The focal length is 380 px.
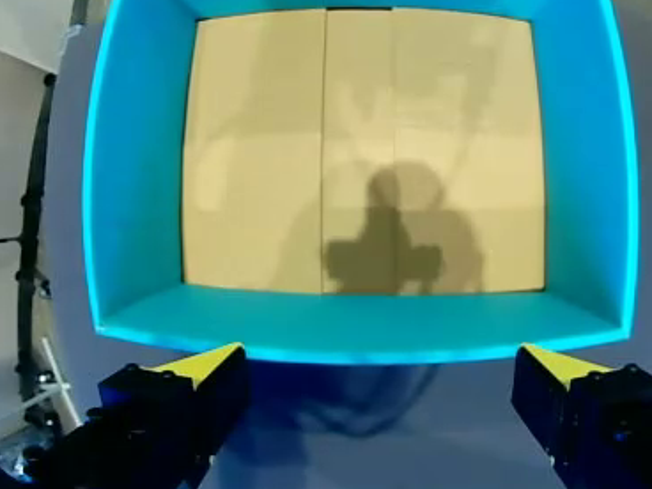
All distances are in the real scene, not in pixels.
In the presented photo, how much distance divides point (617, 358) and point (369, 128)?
0.372m

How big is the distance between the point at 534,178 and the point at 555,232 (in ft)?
0.186

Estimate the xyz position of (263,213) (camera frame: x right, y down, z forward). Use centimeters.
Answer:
(-5.9, -2.8, 34.7)

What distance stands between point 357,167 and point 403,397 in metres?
0.230

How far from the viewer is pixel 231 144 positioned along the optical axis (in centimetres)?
34.5

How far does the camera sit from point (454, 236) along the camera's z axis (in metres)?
0.323

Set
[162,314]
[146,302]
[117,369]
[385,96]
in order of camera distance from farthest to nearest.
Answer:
[117,369], [385,96], [146,302], [162,314]

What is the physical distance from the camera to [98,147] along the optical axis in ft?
0.759

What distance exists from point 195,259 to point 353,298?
0.528 ft

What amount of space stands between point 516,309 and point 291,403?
241 millimetres

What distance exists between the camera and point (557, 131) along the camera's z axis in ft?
0.893

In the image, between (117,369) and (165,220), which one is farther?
(117,369)

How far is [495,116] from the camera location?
1.009ft

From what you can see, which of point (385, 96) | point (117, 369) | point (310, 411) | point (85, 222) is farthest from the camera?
point (117, 369)

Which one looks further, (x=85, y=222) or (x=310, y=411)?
(x=310, y=411)

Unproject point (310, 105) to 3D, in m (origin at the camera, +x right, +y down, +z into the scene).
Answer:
(-0.016, -0.128, 0.331)

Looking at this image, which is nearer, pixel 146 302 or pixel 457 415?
pixel 146 302

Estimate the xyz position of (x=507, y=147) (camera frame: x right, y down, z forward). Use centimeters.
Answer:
(16.6, -8.8, 30.9)

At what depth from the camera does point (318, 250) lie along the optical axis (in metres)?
0.342

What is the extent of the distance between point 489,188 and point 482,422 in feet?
0.804

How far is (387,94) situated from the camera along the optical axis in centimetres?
32.1

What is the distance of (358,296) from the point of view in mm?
333

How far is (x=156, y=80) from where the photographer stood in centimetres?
29.3
